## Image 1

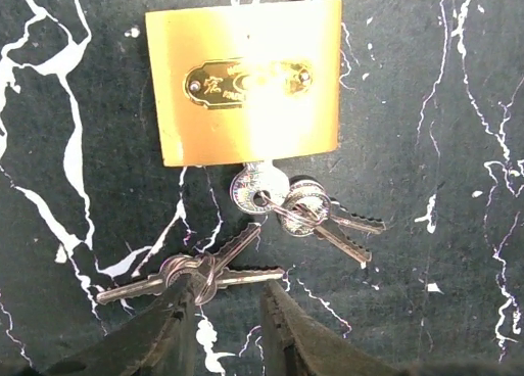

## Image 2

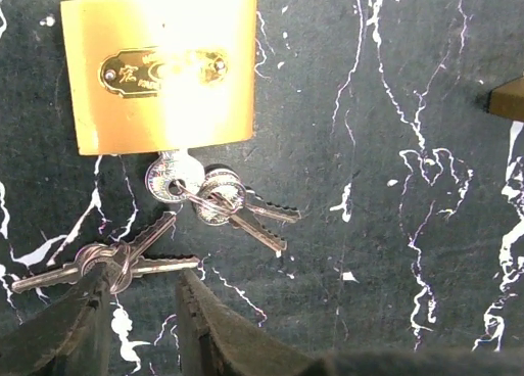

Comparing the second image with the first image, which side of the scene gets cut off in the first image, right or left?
Right.
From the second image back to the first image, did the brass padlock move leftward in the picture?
No.
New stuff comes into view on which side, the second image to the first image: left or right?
Left.
